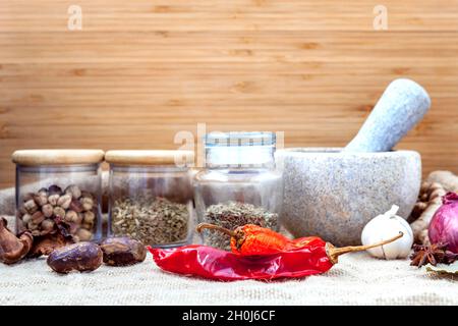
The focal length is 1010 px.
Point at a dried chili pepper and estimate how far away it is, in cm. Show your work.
Position in the image: (254, 257)
Opposite edges: (155, 261), (401, 234)
Span in the image = √((401 - 155)² + (261 - 234)²) = 247 px
Physical span ≈ 17.1 cm
Depth = focal length · physical span / span in the image = 1010 · 17.1 / 247 = 69.9 cm
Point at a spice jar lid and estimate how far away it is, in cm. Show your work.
Position in the image: (57, 157)
Opposite edges: (12, 158), (104, 155)
Span in the image = √((104 - 12)² + (158 - 155)²) = 92 px
Physical span ≈ 7.1 cm
Depth = focal length · physical span / span in the image = 1010 · 7.1 / 92 = 77.9 cm
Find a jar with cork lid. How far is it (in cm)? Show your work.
Position in the image: (151, 196)
Opposite edges: (137, 151), (166, 247)
Span in the image = √((166 - 137)² + (247 - 151)²) = 100 px
Physical span ≈ 7.8 cm
Depth = focal length · physical span / span in the image = 1010 · 7.8 / 100 = 78.8 cm
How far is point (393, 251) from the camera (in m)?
0.74
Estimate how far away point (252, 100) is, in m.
0.92
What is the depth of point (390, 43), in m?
0.92
